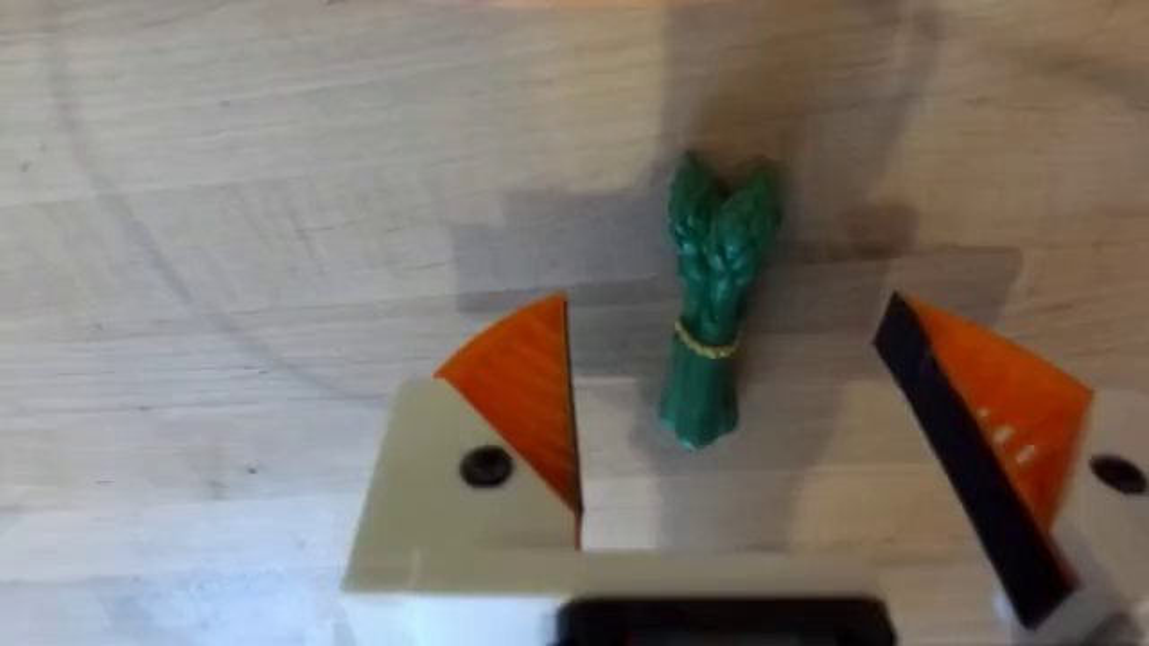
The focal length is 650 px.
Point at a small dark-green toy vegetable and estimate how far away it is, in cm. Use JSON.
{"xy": [717, 300], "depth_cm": 18.7}
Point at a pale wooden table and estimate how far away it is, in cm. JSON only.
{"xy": [218, 214], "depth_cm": 20.8}
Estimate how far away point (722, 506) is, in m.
0.260
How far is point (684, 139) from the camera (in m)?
0.186
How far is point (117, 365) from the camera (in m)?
0.240
